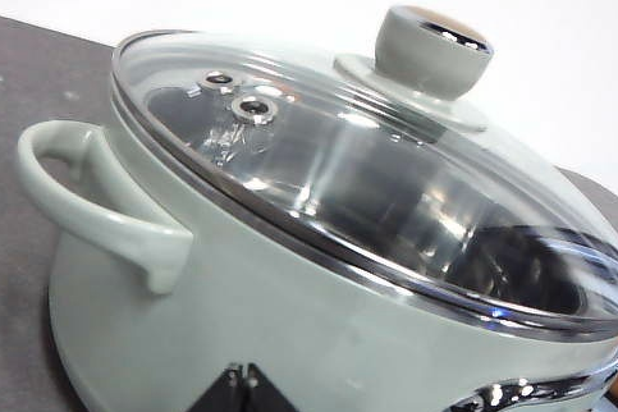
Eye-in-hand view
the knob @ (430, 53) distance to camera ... 22 centimeters
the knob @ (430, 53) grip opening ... 4 centimeters
